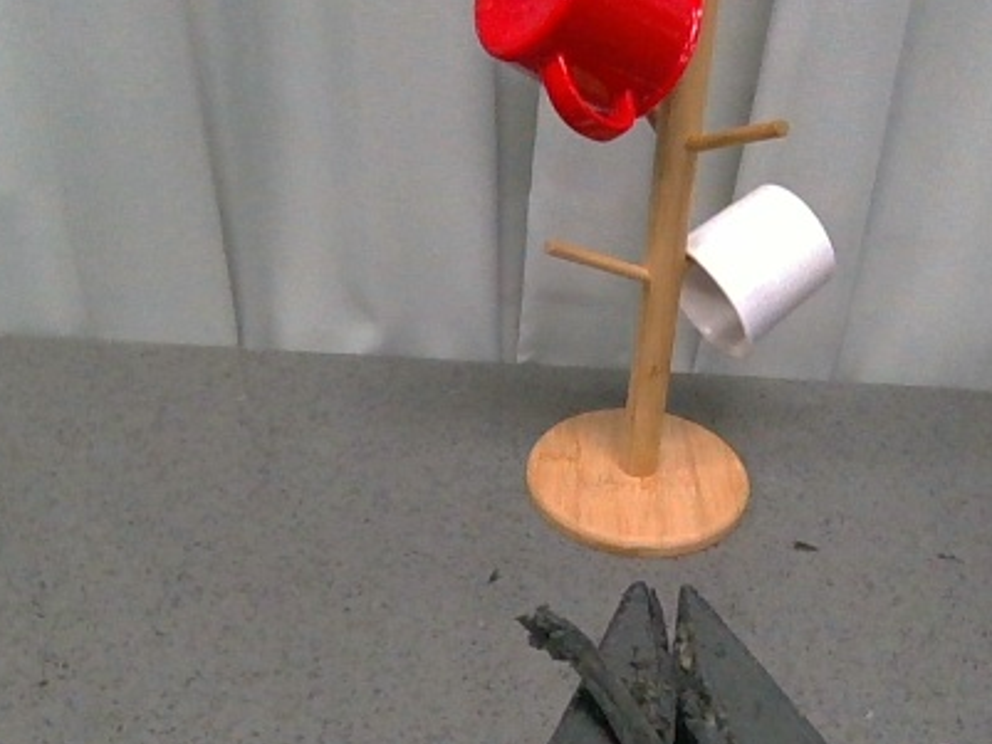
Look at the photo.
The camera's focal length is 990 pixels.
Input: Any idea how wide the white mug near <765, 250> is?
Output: approx. 2.4 inches
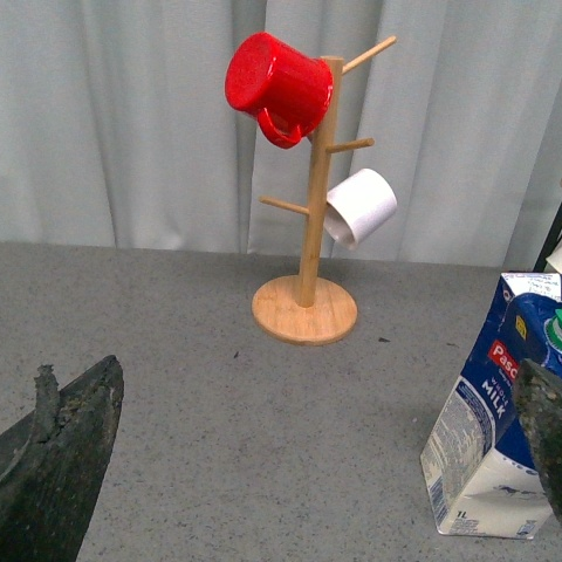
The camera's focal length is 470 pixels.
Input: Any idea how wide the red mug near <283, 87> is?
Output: approx. 3.6 inches
